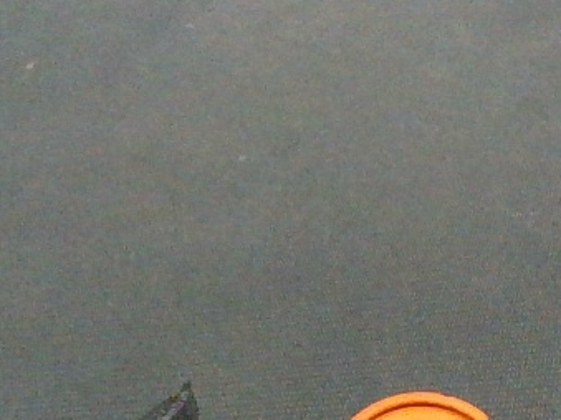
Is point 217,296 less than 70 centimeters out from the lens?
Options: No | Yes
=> Yes
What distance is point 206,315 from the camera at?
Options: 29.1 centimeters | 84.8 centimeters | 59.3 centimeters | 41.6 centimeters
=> 29.1 centimeters
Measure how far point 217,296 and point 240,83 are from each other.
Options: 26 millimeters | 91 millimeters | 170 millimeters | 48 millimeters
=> 170 millimeters
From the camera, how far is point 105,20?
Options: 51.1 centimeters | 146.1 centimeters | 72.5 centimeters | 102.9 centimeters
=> 51.1 centimeters
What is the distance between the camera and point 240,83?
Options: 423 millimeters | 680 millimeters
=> 423 millimeters
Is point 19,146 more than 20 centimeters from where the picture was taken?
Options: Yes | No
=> Yes
